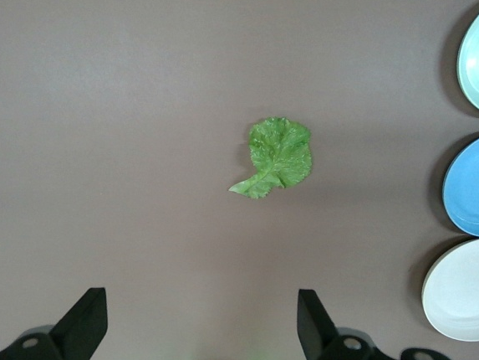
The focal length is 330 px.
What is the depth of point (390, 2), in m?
0.52
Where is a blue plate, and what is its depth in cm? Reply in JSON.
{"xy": [466, 179], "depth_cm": 58.5}
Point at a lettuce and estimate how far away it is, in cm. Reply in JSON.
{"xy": [280, 151], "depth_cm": 56.9}
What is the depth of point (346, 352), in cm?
10.2
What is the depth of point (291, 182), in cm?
58.4
